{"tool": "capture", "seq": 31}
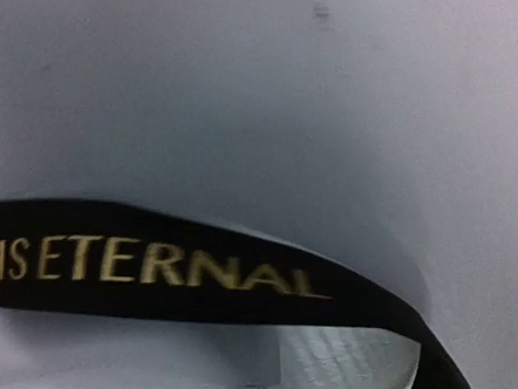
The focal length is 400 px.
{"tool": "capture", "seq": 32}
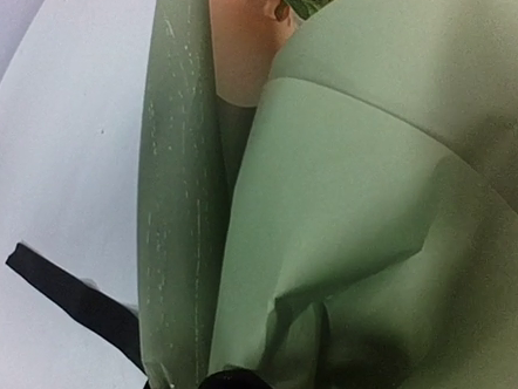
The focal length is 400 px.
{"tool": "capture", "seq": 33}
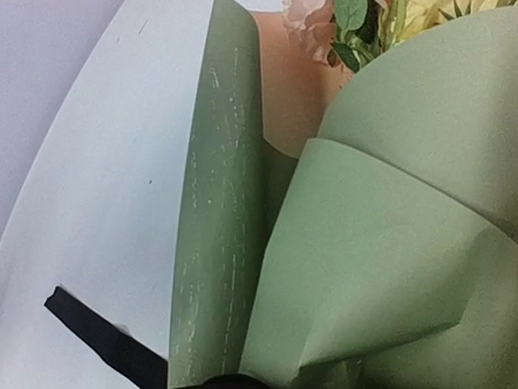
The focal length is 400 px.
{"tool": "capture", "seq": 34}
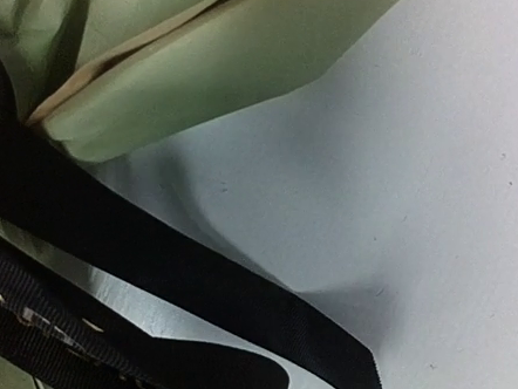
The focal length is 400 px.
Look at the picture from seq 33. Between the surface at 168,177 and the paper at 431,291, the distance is 226mm.
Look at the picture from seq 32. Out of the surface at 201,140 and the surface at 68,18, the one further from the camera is the surface at 68,18.
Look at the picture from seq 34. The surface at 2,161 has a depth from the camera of 104mm.
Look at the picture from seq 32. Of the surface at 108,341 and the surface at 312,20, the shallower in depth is the surface at 312,20.
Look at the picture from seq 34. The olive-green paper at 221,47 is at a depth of 100mm.
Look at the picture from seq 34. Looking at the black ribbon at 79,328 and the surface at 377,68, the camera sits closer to the black ribbon at 79,328.
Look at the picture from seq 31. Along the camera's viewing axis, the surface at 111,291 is 81mm out.
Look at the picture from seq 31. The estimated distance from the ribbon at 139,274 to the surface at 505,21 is 102mm.
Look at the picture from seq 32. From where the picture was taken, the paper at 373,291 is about 105mm away.
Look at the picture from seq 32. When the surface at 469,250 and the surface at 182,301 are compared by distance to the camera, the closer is the surface at 469,250.
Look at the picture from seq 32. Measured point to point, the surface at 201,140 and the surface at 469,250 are 92mm apart.
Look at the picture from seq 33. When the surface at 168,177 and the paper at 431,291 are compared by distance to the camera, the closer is the paper at 431,291.
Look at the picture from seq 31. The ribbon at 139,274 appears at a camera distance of 81mm.
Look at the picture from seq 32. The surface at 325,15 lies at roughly 115mm from the camera.
